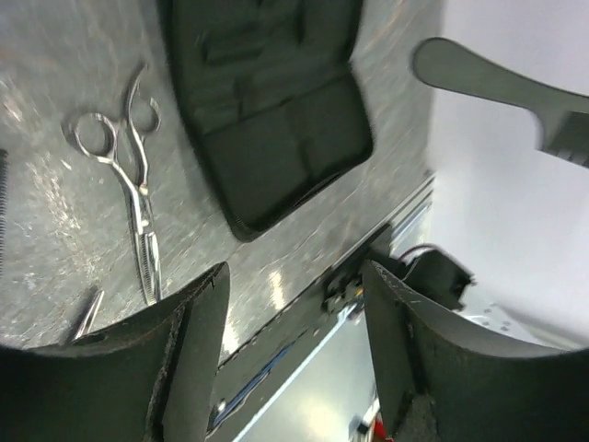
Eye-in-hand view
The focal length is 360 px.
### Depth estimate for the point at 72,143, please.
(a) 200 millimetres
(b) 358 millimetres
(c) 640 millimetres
(a) 200 millimetres

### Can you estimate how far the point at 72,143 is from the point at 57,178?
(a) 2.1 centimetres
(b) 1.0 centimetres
(a) 2.1 centimetres

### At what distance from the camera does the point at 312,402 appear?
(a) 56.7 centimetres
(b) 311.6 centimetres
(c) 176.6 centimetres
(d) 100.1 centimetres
(a) 56.7 centimetres

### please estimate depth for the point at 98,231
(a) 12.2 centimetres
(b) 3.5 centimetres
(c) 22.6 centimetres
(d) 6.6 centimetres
(c) 22.6 centimetres

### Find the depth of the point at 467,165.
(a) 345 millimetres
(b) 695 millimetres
(b) 695 millimetres

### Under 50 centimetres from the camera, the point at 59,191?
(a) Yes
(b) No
(a) Yes

